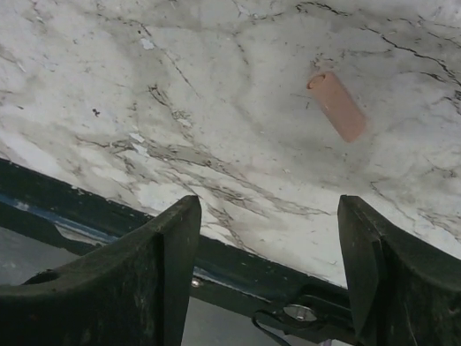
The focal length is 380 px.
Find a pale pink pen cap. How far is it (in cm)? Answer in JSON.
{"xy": [328, 90], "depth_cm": 15.5}
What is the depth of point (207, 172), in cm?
22.6
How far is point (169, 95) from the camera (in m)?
0.188
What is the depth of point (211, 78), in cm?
17.4
